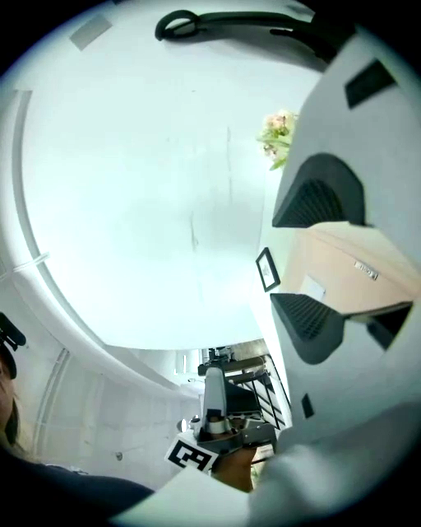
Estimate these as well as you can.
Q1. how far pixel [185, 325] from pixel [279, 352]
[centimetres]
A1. 58.4

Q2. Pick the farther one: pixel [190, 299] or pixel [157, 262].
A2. pixel [190, 299]

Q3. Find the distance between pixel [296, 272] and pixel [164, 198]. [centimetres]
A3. 46.5

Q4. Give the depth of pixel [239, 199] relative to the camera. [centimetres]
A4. 42.7

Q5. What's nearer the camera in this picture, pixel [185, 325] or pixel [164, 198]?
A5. pixel [164, 198]

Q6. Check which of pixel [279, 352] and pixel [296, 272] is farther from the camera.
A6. pixel [279, 352]

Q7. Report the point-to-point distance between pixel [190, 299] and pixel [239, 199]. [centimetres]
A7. 53.8

